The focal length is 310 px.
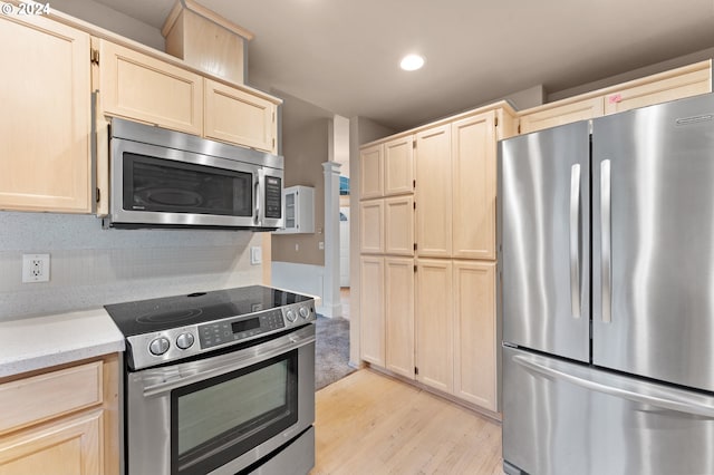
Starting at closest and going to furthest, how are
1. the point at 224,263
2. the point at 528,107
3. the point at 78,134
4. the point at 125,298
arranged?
the point at 78,134, the point at 125,298, the point at 224,263, the point at 528,107

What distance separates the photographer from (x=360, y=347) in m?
3.14

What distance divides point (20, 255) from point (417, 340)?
8.42 feet

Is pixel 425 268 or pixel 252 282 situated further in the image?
pixel 425 268

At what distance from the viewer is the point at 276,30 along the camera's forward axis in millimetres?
1866

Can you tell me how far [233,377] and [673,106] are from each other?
224cm

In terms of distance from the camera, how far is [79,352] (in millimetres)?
1022

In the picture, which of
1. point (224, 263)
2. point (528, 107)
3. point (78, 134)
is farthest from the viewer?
point (528, 107)

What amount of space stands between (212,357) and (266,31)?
1853 millimetres

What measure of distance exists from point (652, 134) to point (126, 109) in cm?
238

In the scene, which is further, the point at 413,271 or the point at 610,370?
the point at 413,271

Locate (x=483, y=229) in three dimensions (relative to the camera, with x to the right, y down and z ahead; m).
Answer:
(0.94, -0.06, 2.27)

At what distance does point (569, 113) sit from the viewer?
212 centimetres

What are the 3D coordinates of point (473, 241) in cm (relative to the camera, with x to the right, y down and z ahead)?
(88, 3, 232)

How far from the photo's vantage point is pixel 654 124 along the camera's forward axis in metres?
1.36

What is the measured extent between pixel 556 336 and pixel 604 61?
195 cm

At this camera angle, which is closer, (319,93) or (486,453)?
(486,453)

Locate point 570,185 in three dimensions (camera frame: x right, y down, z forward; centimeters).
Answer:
(110, -27, 158)

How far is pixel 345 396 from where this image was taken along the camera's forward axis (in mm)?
2621

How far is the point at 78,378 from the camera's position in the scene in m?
1.04

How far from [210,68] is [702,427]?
9.60 feet

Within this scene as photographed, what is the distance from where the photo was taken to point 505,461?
1797 millimetres

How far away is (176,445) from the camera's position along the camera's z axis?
47.5 inches
